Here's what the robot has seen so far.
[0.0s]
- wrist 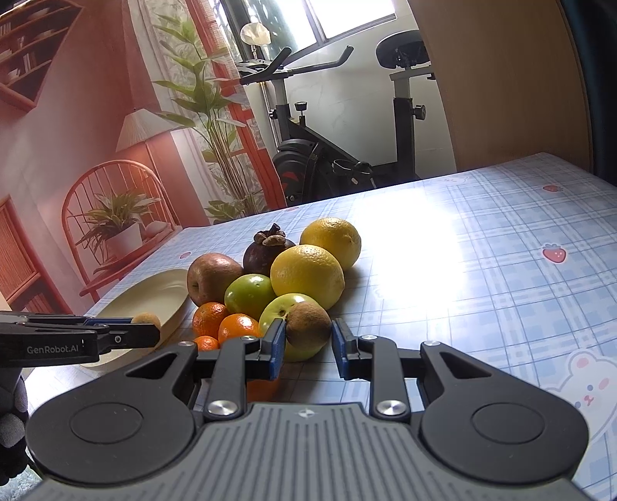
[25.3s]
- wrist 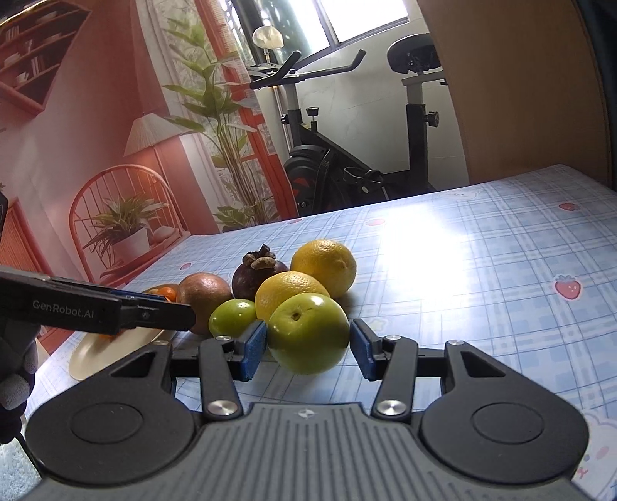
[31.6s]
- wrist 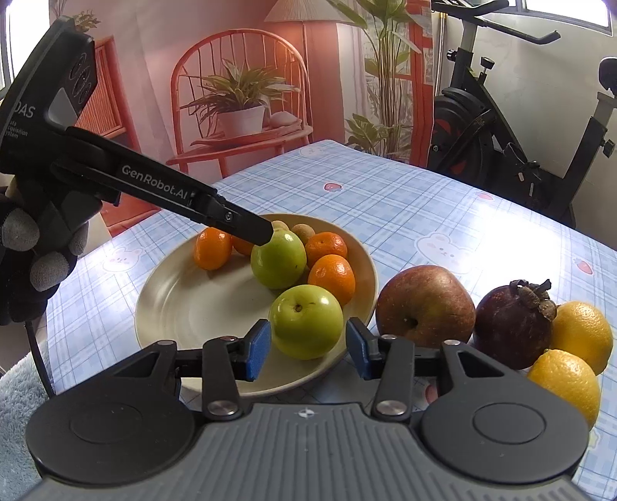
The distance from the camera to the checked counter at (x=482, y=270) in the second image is 218 mm.
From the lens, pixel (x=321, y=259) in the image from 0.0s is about 224 mm away.
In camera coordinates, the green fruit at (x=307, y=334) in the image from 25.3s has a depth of 128 mm.
